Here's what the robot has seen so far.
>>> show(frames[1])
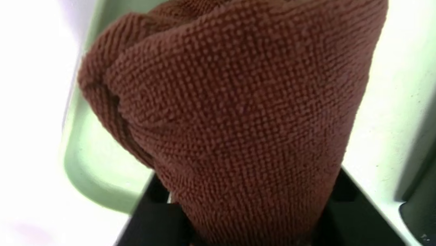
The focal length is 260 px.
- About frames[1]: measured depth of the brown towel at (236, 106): 64 mm
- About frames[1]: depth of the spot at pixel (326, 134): 71 mm
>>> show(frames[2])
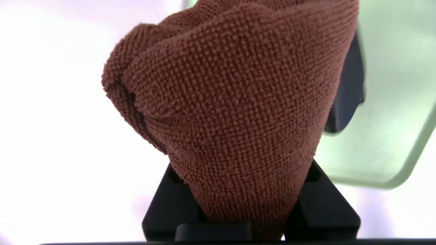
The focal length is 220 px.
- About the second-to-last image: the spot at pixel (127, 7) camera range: 98 mm
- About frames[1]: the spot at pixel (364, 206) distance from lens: 86 mm
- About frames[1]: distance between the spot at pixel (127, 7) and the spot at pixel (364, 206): 110 mm
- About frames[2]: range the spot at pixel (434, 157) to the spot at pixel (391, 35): 224 mm
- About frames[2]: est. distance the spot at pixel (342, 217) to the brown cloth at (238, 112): 47 mm
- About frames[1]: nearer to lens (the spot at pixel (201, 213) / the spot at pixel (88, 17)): The spot at pixel (201, 213)
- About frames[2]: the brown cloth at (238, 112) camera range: 57 mm
